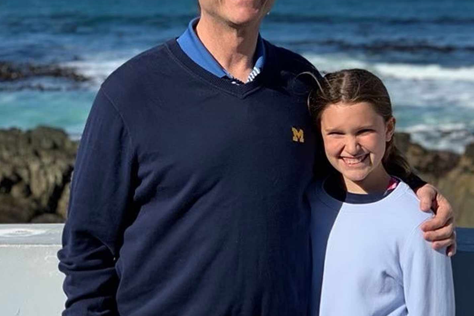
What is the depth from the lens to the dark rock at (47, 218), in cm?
1068.0
